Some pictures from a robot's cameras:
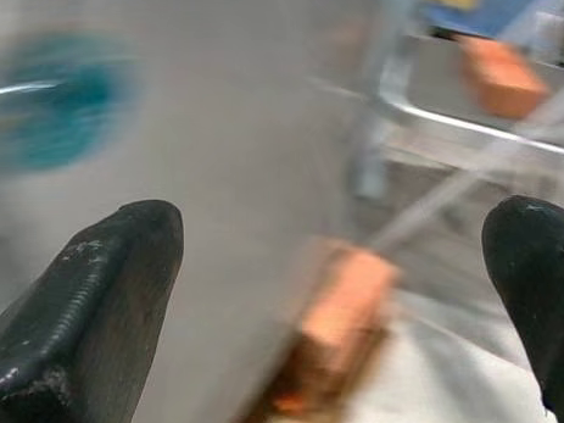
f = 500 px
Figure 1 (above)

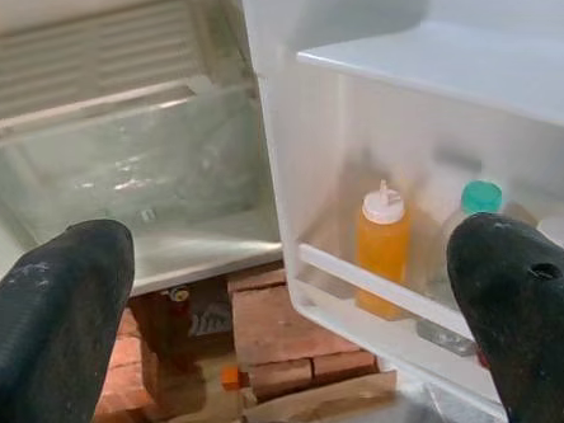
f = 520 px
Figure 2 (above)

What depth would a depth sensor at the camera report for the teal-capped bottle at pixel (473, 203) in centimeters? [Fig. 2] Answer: Estimated at 42.3 cm.
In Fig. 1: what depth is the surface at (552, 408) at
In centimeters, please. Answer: I'd estimate 7.9 cm.
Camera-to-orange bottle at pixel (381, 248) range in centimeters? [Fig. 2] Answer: That's 50.8 cm.
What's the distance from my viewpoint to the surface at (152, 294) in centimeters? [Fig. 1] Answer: Somewhere near 8.7 cm.
